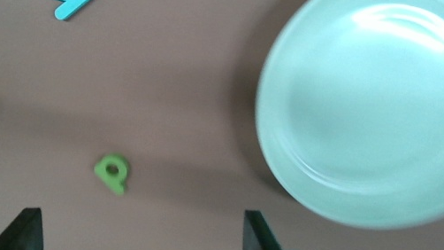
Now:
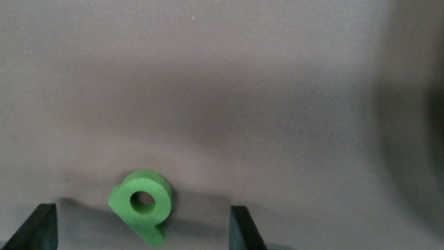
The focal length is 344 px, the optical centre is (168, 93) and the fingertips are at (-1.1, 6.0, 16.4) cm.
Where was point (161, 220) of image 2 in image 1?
[122, 180]
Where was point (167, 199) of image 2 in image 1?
[125, 168]
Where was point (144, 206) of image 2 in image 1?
[113, 172]
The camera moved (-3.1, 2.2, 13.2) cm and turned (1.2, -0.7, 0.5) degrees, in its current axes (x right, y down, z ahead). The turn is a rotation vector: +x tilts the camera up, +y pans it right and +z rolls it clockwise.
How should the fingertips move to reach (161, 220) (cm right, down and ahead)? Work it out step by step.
In image 1: (122, 180)
Lens distortion: small
With the camera's turn undone = (122, 180) rotated by (-1.2, 0.7, -0.5) degrees = (127, 188)
Disparity in x = 127 - 161 = -34 px
Pixels from centre = 127 - 168 = -41 px
Depth = (focal length · move right - pixels from centre · move ahead) / disparity = (344 · (-3.1) - (-41) · 13.2) / (-34) = (-1066.4 - (-541.2)) / (-34) = -525.2 / (-34) = 15.4 cm
Right of the camera = (x - centre x) · depth / focal length = (161 - 168) · 15.4 / 344 = -0.3 cm
Down from the camera = (y - centre y) · depth / focal length = (220 - 93) · 15.4 / 344 = 5.7 cm
Offset = (right, down, depth) - fingertips = (-0.3, 5.7, 15.4) - (-1.1, 6.0, 16.4) = (0.8, -0.3, -1.0) cm
Between the fingers? yes
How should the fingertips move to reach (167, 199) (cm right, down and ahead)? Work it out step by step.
In image 1: (125, 168)
Lens distortion: small
With the camera's turn undone = (125, 168) rotated by (-1.2, 0.7, -0.5) degrees = (130, 176)
Disparity in x = 130 - 167 = -37 px
Pixels from centre = 130 - 168 = -38 px
Depth = (focal length · move right - pixels from centre · move ahead) / disparity = (344 · (-3.1) - (-38) · 13.2) / (-37) = (-1066.4 - (-501.6)) / (-37) = -564.8 / (-37) = 15.3 cm
Right of the camera = (x - centre x) · depth / focal length = (167 - 168) · 15.3 / 344 = 0.0 cm
Down from the camera = (y - centre y) · depth / focal length = (199 - 93) · 15.3 / 344 = 4.7 cm
Offset = (right, down, depth) - fingertips = (0.0, 4.7, 15.3) - (-1.1, 6.0, 16.4) = (1.1, -1.3, -1.1) cm
Between the fingers? maybe
